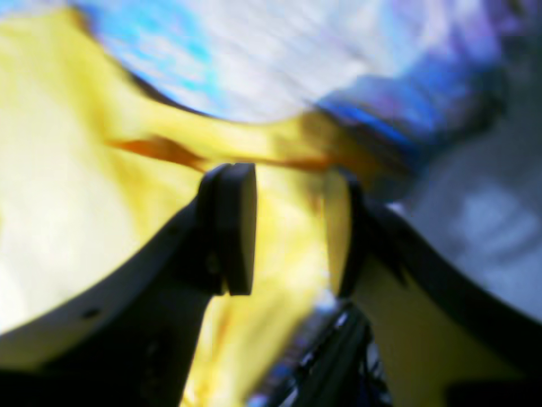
Q1. Estimate the extra distance from the camera to the spot at (x=7, y=160) compared with the spot at (x=219, y=367). Answer in a sentence.
A1. Subtracting the depth of the spot at (x=219, y=367) from that of the spot at (x=7, y=160) gives 11.3 cm.

Q2. What's the distance to the spot at (x=410, y=107) from the camera position? Answer in a sentence.
A2. Measured from the camera, the spot at (x=410, y=107) is 13.0 cm away.

Q3. Measured from the camera, is the spot at (x=478, y=150) farther than the spot at (x=341, y=71)?
A3. Nope.

